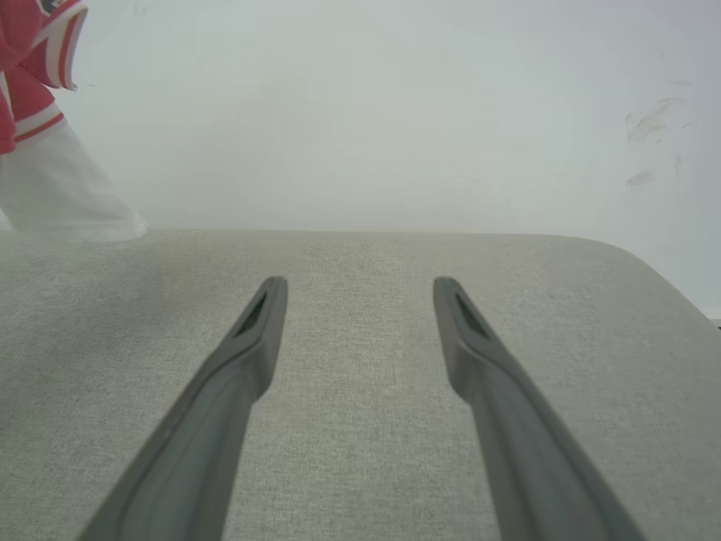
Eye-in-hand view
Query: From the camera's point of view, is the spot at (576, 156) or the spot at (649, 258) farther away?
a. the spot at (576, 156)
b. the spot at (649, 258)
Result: b
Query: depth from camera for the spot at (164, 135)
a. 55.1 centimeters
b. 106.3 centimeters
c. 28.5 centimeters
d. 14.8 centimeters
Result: a
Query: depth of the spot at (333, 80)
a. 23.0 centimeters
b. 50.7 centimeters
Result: b
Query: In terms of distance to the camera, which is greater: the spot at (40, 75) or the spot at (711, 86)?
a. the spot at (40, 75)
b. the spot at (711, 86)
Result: b
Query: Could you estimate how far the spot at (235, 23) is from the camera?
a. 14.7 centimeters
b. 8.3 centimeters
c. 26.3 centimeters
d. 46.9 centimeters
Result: d
